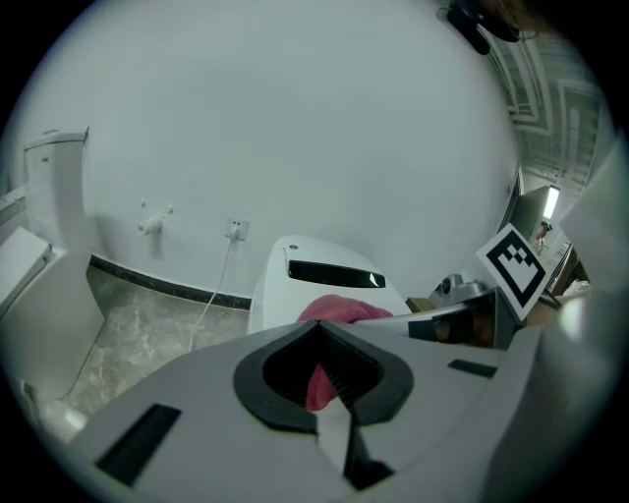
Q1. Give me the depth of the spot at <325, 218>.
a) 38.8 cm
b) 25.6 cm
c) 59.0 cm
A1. c) 59.0 cm

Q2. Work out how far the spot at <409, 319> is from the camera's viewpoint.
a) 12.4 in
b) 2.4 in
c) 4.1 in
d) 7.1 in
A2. c) 4.1 in

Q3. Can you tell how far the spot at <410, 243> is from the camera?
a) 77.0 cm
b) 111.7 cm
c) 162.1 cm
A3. a) 77.0 cm

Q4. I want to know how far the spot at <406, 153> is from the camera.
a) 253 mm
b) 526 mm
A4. b) 526 mm

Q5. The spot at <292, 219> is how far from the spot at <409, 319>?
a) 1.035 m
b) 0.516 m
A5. b) 0.516 m

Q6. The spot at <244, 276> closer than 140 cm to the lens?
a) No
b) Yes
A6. b) Yes

